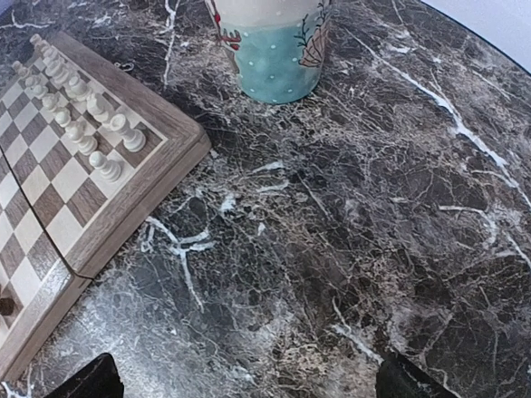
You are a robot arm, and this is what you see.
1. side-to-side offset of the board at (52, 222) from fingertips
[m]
left 0.158m
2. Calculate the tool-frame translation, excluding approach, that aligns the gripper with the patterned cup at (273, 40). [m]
right 0.014m and up 0.113m
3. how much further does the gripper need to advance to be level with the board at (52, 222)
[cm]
13.1cm
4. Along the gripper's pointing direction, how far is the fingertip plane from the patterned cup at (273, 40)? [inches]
5.4in
